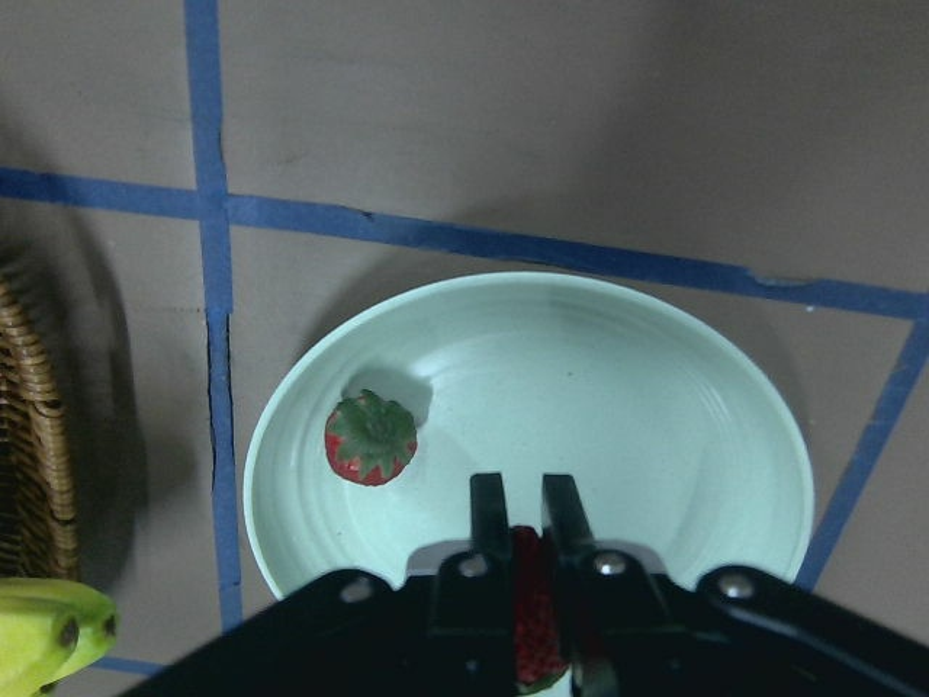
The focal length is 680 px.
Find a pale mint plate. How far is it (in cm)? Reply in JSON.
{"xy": [527, 376], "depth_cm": 23.2}
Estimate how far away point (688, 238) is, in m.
0.214
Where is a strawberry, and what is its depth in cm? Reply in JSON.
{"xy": [369, 429], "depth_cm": 22.1}
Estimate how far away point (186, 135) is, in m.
0.209
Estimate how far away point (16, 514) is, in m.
0.266
